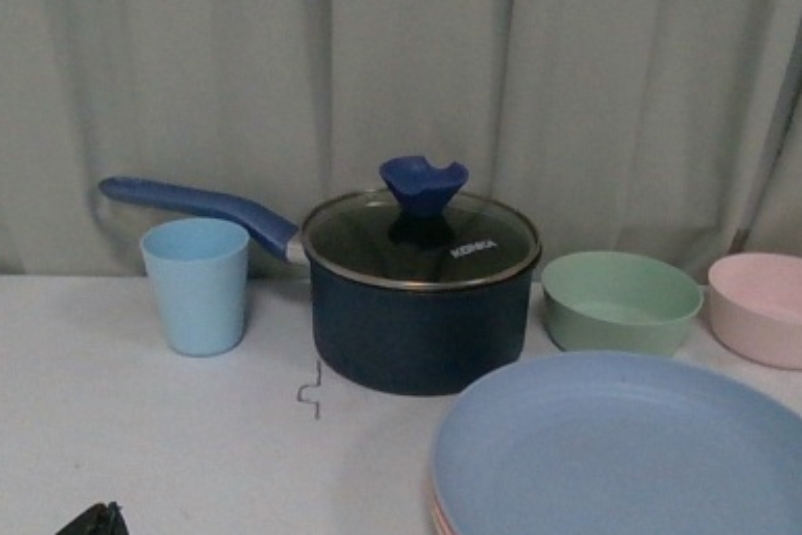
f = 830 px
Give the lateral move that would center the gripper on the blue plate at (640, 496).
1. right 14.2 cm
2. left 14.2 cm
1
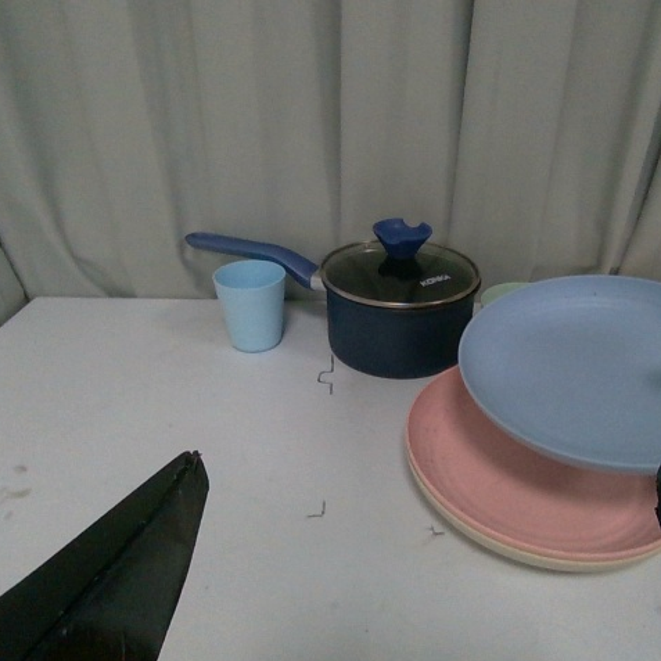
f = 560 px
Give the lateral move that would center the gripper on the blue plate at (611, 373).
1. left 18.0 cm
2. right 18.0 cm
2
